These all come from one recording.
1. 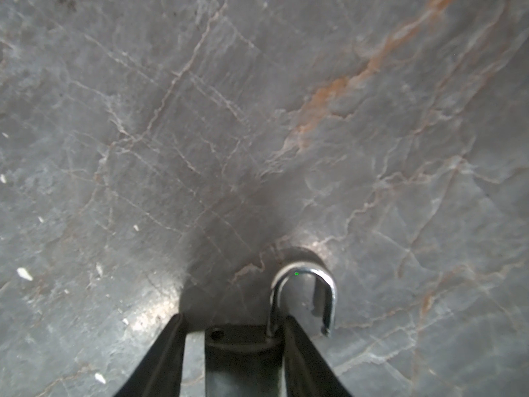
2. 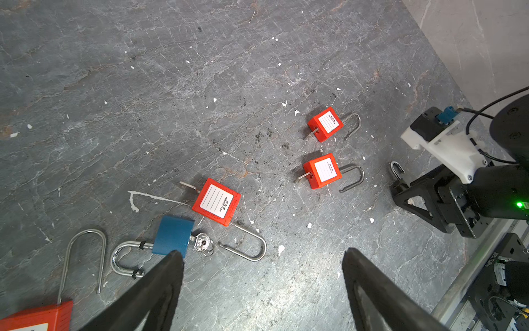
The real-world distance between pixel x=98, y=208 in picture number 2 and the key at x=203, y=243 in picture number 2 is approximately 11.6 centimetres.
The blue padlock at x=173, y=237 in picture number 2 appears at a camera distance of 19.9 centimetres.
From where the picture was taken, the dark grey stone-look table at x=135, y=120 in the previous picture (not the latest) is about 7.5 centimetres away.
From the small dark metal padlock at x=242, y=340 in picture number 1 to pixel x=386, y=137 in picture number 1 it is 8.8 centimetres.
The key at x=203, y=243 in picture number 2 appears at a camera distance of 21.3 centimetres.
